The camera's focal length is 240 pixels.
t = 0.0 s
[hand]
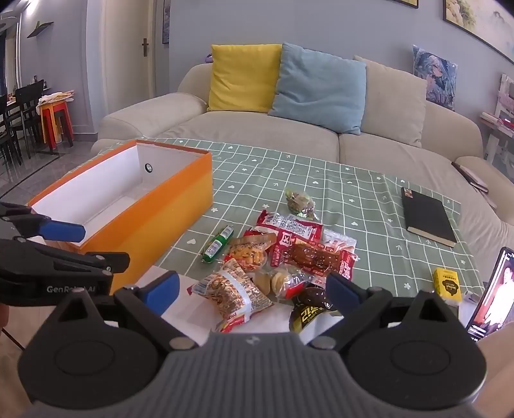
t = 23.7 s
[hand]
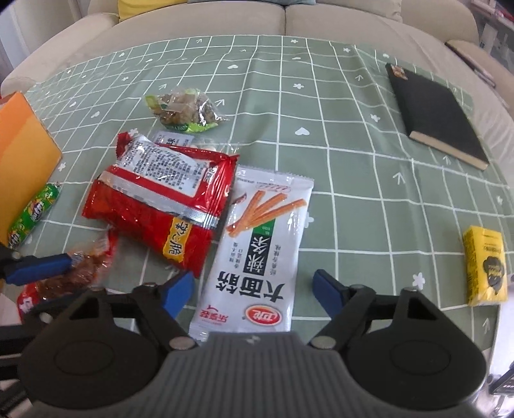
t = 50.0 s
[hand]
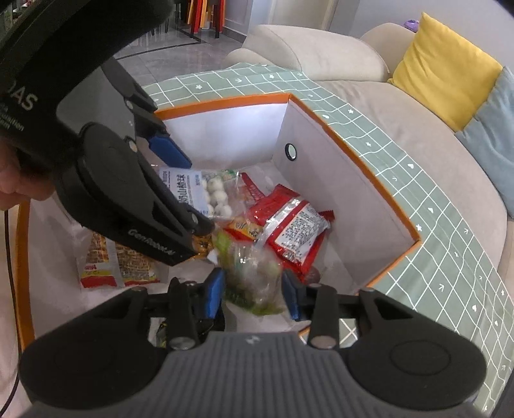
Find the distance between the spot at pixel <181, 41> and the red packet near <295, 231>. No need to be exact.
2389 mm
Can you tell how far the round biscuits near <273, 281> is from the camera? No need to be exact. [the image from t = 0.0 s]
313 mm
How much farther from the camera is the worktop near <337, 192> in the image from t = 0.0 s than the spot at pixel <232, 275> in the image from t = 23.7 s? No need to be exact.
412 mm
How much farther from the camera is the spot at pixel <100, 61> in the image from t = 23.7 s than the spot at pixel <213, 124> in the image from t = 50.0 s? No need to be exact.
154 mm
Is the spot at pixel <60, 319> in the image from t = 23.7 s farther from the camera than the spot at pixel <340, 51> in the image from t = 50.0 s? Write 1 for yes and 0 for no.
0
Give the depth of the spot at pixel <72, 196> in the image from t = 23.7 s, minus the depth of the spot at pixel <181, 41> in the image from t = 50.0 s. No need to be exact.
-1564 mm
